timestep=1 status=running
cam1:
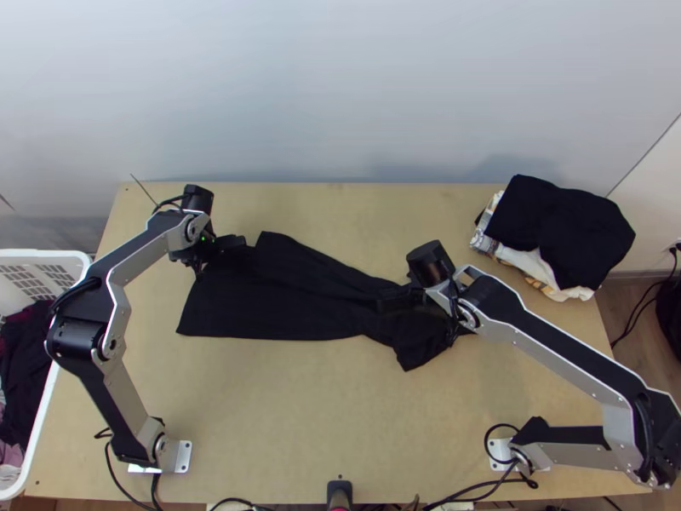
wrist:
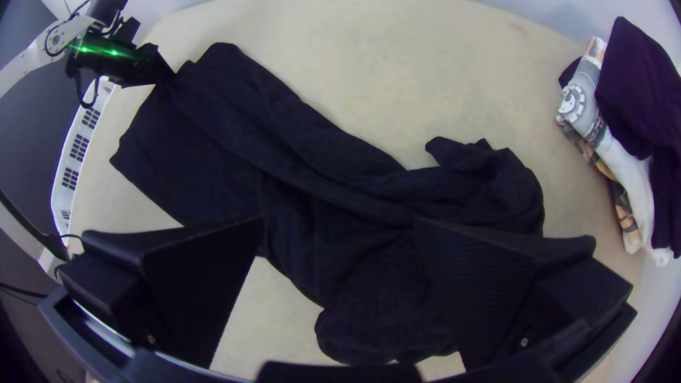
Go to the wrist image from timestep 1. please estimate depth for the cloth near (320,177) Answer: ~22.6 centimetres
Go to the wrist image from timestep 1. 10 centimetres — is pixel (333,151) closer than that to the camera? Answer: No
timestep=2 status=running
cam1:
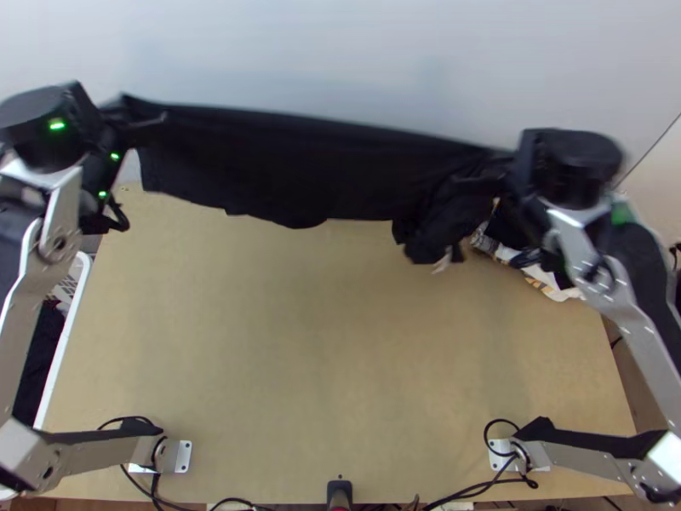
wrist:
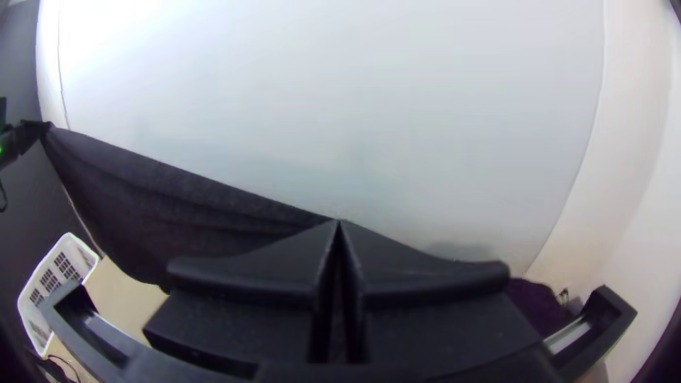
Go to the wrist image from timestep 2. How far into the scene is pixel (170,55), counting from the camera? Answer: ~39.7 centimetres
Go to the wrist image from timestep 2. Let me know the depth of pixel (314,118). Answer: ~45.8 centimetres
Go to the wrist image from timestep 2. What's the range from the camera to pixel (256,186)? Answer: ~53.9 centimetres
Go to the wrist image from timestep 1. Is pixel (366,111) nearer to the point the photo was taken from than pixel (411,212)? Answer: No
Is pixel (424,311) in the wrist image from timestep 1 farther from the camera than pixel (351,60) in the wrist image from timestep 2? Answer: No
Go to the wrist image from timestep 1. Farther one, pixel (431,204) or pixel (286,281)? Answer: Pixel (286,281)
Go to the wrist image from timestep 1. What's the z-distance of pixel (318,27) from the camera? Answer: ~31.7 centimetres
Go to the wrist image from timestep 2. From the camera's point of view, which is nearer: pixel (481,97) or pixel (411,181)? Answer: Pixel (481,97)
